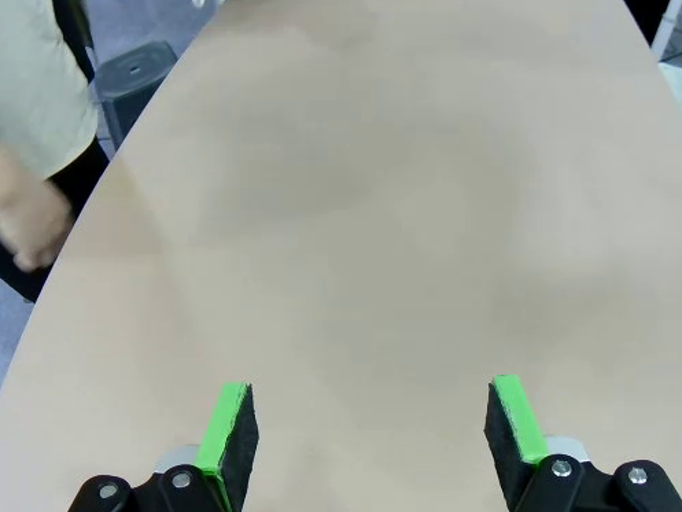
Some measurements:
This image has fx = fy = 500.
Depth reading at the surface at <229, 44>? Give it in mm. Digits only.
559
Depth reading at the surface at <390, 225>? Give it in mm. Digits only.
387
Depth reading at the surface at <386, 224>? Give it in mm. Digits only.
389
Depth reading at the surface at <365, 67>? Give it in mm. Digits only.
513
